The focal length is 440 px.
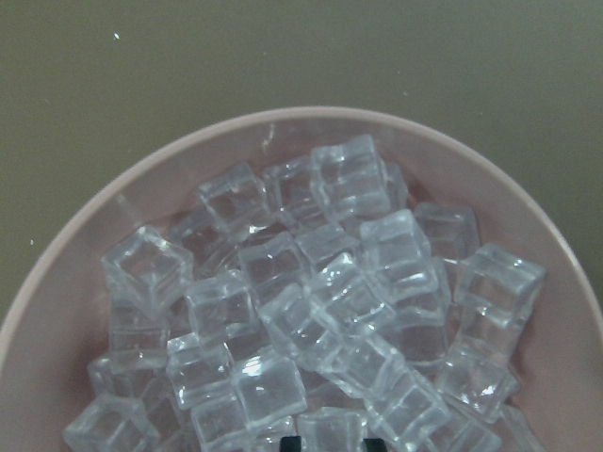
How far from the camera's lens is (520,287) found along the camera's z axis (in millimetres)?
154

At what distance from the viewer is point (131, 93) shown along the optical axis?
224 millimetres

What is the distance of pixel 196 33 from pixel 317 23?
6.8 centimetres

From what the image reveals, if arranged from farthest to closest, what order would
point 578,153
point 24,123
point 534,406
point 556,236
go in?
point 578,153
point 24,123
point 534,406
point 556,236

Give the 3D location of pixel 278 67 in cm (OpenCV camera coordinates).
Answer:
(-1.3, -8.8, 24.0)

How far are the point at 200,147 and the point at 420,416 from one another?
0.123 meters

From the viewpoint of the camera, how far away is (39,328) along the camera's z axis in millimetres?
129

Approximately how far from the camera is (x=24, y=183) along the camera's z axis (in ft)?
0.691

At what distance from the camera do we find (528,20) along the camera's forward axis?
10.80 inches

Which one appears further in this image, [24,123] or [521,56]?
[521,56]

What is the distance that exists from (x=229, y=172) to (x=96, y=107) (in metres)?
0.104

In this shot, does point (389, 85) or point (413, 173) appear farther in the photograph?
point (389, 85)

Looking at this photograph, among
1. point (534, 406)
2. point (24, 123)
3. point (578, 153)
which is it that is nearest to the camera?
point (534, 406)

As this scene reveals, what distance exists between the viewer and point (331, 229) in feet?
0.538

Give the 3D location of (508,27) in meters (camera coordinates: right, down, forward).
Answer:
(0.128, -0.125, 0.271)

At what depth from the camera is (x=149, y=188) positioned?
0.453 ft

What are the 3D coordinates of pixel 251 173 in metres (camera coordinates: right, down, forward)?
(-0.019, -0.021, 0.164)

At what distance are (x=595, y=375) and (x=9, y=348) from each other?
0.191 meters

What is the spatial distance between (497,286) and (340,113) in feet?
0.272

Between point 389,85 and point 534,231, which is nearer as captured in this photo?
point 534,231

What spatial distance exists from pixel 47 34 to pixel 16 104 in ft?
0.128

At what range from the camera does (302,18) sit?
0.806 feet

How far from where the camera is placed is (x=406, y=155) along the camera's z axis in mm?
159
